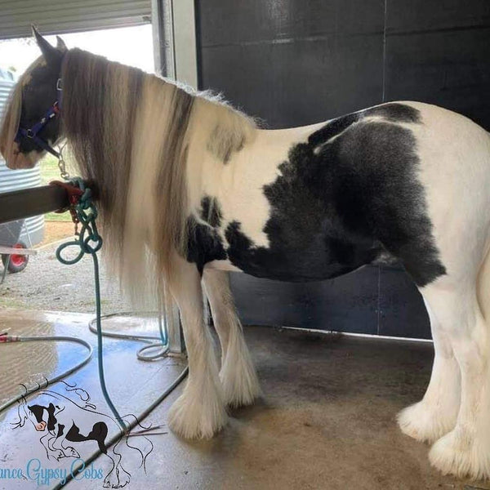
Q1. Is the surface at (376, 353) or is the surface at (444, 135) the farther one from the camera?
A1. the surface at (376, 353)

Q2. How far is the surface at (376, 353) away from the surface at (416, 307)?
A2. 1.1 feet

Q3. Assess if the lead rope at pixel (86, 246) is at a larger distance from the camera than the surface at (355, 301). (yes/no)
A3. no

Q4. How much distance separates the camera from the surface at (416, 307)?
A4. 12.1 feet

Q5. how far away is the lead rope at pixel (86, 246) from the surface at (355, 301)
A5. 5.4 feet

